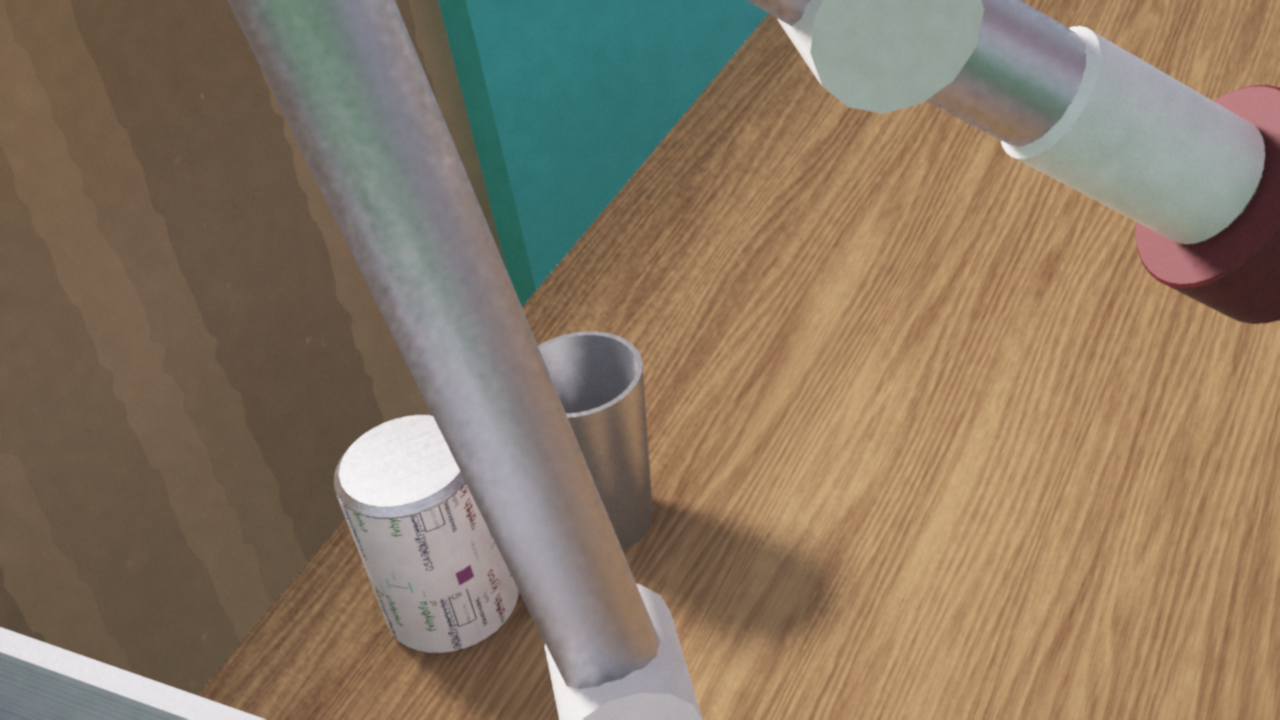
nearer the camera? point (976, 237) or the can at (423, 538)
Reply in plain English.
The can at (423, 538) is nearer the lens.
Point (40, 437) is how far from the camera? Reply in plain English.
Around 101.7 centimeters.
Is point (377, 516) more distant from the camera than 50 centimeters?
yes
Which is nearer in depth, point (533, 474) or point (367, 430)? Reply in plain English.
Point (533, 474) is closest.
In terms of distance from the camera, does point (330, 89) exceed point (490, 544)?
no
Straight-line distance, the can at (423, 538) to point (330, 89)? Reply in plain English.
Roughly 37.6 centimeters.
